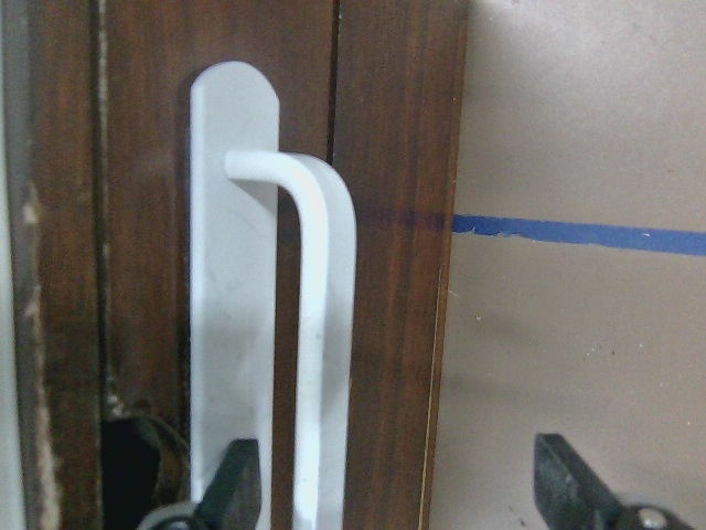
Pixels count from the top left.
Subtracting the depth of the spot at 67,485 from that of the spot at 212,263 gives 2.0 centimetres.
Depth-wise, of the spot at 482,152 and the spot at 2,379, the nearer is the spot at 2,379.
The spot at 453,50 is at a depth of 24.7 centimetres.
